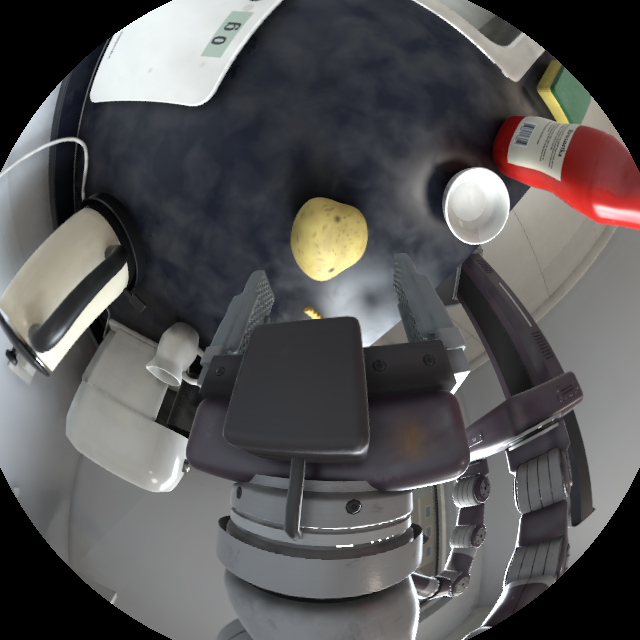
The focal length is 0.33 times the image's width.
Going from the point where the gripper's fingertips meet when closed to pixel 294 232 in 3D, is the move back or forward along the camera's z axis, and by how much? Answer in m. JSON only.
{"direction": "forward", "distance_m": 0.019}

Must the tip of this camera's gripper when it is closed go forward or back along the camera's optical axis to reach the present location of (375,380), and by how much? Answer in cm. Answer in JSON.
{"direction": "back", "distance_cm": 9.0}

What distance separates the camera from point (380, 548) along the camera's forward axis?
2.8cm

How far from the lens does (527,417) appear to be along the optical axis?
0.208 metres

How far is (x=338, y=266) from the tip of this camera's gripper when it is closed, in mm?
44

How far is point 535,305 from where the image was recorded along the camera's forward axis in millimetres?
1143

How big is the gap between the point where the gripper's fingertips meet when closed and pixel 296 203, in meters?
0.098

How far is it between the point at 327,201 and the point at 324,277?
0.074 metres

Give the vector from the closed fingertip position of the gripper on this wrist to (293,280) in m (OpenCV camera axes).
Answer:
(-0.040, -0.017, 0.107)

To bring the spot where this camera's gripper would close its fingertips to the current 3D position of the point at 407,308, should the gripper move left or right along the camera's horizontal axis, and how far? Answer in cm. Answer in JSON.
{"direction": "right", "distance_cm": 4.4}

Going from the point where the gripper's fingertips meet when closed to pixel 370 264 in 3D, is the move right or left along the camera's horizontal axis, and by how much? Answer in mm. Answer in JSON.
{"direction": "right", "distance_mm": 52}

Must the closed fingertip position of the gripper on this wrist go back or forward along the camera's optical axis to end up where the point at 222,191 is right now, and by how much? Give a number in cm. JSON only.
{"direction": "forward", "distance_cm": 2.5}

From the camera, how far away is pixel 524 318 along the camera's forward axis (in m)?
0.425

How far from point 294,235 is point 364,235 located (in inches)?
2.50

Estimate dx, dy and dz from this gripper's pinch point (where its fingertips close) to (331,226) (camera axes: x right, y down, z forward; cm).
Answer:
(0.2, -4.3, 0.5)

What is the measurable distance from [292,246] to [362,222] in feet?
0.221

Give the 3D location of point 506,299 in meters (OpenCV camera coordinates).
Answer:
(0.597, -0.066, 0.493)

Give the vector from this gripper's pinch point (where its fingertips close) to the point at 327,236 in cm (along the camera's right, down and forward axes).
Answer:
(-0.1, -3.5, 0.9)

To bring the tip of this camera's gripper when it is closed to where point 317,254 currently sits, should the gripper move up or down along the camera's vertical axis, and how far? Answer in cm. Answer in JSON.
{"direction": "up", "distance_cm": 2.3}

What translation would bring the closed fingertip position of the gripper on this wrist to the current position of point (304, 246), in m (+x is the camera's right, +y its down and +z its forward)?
(-0.020, -0.030, 0.018)
